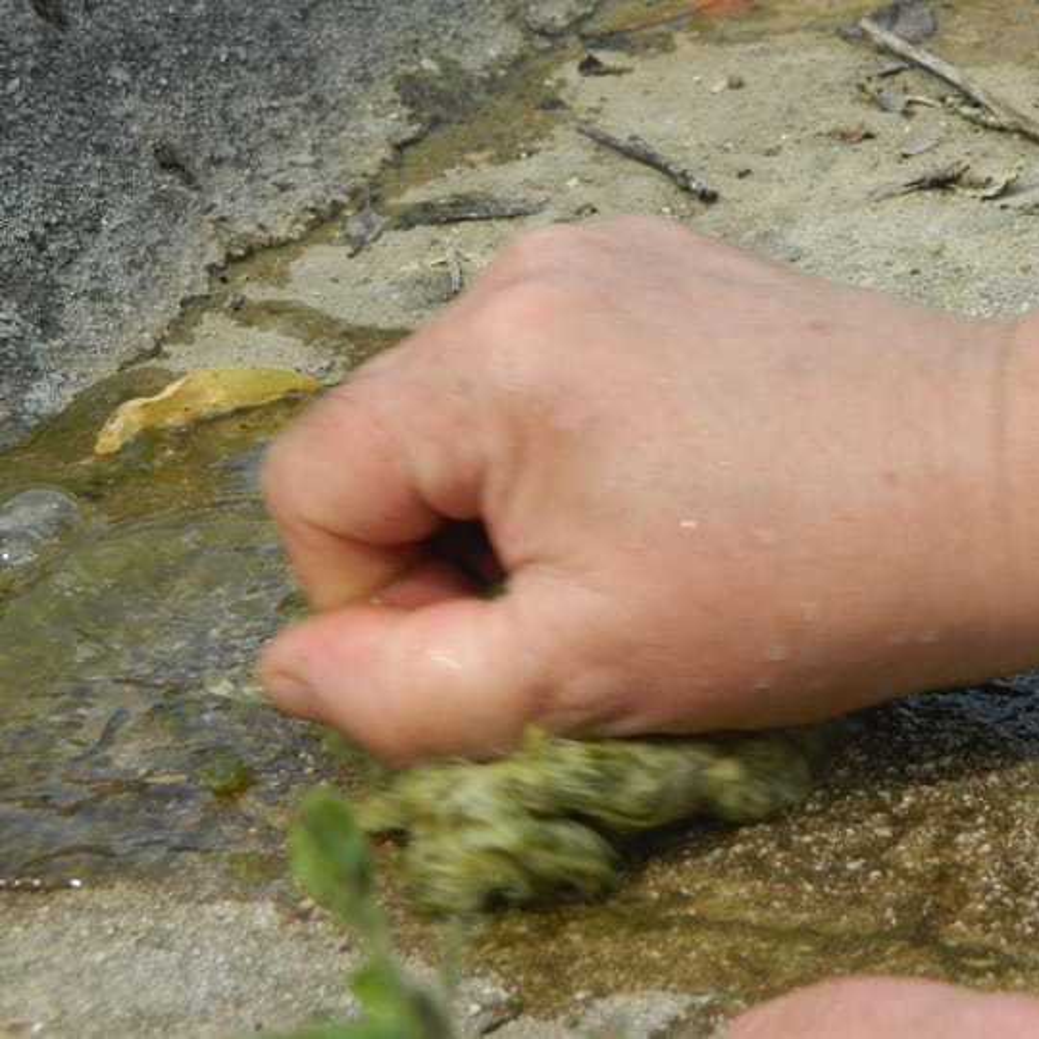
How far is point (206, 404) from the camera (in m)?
0.77
